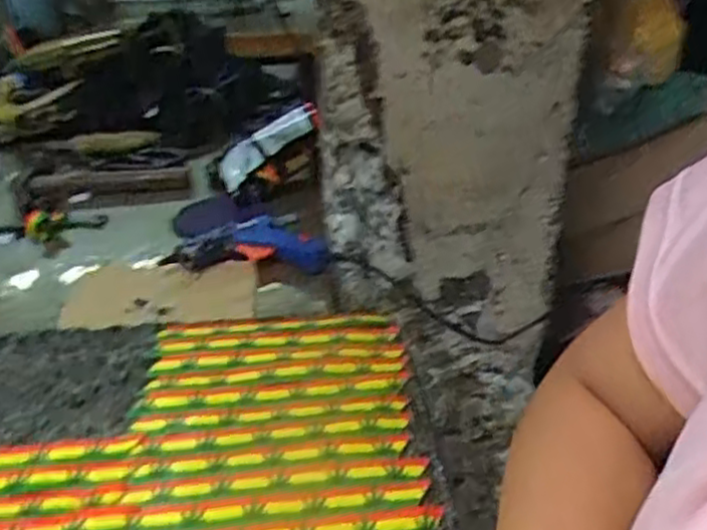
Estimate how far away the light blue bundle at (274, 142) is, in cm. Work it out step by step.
Endpoints: (218, 178), (318, 118)
True size ≈ 12.3 cm
Size in the image = √((318 - 218)² + (178 - 118)²) = 117 px
Focal length ≈ 750 px
Distance from the camera = focal length × true size / size in the image = 750 × 12.3 / 117 = 78.8 cm
